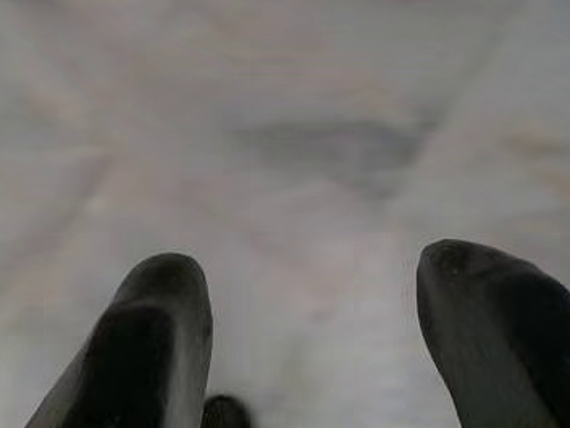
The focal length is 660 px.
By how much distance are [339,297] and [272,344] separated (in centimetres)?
8.3

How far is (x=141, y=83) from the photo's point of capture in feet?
2.524

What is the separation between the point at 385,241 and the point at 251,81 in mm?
249

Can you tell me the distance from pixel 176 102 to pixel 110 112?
0.079m

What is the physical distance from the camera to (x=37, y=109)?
0.763 meters

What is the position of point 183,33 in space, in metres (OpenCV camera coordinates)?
(-0.125, -0.219, 0.782)

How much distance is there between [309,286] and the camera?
67.1cm

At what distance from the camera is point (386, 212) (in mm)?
706

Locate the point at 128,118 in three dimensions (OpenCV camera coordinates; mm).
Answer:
(-186, -112, 760)

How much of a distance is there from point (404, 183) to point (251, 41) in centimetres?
25.1

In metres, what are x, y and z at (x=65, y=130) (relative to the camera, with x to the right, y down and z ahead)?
(-0.261, -0.098, 0.757)

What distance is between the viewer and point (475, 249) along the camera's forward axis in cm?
10.3

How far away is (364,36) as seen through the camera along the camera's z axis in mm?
783

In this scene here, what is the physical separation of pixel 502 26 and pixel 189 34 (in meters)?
0.375

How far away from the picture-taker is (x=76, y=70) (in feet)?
2.533

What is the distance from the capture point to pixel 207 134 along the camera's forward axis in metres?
0.755

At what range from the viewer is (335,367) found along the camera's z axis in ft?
2.110

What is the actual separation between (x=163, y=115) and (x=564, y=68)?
0.475 metres
